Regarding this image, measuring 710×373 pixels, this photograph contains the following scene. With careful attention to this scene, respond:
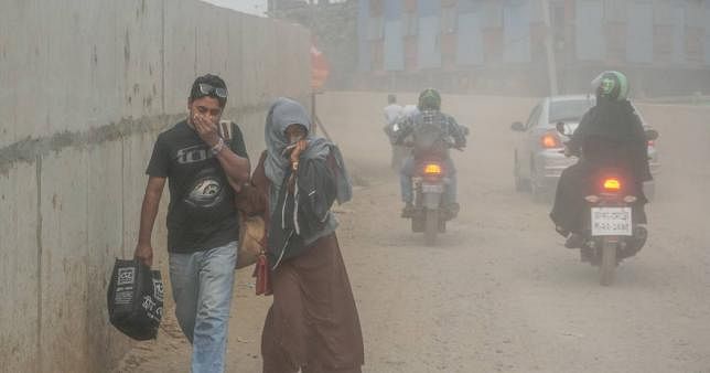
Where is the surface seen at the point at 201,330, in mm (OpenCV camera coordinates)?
(-710, 664, 5891)

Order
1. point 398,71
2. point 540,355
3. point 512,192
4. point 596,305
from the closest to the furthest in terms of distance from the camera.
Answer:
point 540,355 → point 596,305 → point 512,192 → point 398,71

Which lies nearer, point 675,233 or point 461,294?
point 461,294

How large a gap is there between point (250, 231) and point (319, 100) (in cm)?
4046

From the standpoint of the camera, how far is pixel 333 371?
5.93 meters

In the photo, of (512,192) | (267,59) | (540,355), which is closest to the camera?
(540,355)

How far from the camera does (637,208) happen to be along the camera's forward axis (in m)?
10.3

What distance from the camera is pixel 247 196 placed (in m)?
5.96

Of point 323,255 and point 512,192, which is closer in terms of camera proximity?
point 323,255

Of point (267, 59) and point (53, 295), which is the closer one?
point (53, 295)

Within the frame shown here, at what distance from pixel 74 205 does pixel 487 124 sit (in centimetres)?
3095

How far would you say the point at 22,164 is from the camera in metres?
5.02

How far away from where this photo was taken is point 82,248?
6094 millimetres

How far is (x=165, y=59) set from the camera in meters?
8.35

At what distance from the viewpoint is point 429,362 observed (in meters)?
7.37

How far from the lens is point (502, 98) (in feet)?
123

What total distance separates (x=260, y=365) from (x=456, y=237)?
6.44m

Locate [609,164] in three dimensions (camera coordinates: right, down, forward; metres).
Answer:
(2.04, -0.17, 10.27)

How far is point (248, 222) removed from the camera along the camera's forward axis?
6125mm

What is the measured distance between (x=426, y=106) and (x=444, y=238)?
1618mm

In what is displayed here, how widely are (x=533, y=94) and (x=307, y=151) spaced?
4782 cm

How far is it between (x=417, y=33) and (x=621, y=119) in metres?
53.7

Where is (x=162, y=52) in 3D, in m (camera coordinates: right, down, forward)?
(-1.24, -0.87, 8.25)
